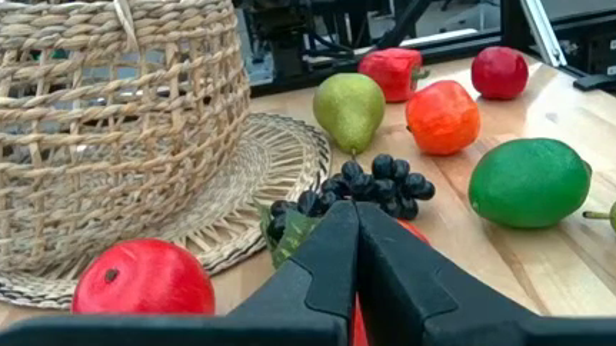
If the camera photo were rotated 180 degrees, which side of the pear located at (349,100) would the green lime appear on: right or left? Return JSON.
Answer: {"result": "left"}
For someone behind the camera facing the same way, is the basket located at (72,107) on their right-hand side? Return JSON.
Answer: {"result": "no"}
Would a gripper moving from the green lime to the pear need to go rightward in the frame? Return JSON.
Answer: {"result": "no"}
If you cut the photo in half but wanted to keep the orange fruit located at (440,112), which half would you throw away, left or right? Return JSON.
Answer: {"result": "left"}
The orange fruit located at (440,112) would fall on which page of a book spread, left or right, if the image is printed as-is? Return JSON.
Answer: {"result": "right"}
